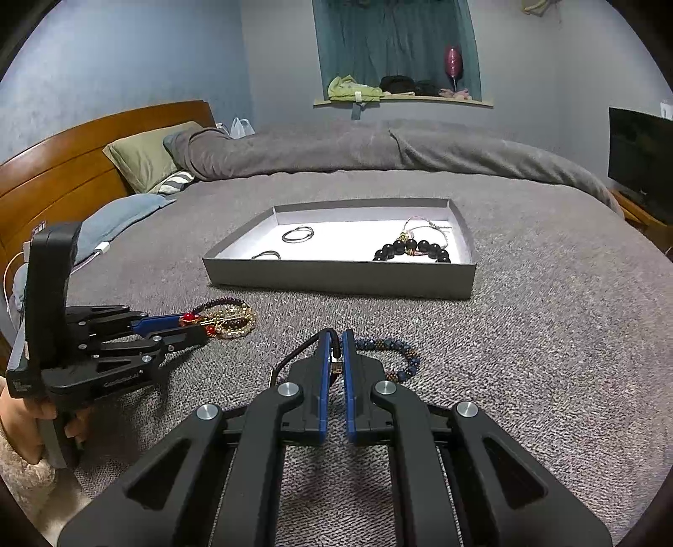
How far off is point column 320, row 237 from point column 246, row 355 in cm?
22.1
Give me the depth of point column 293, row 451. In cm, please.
12.3
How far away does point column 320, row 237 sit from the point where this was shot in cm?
36.8
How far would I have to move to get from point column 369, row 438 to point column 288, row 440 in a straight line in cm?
2.2
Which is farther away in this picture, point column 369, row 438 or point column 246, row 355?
point column 246, row 355
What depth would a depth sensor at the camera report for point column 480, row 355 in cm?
15.3
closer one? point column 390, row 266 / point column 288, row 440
point column 288, row 440
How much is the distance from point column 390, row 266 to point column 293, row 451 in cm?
15.8
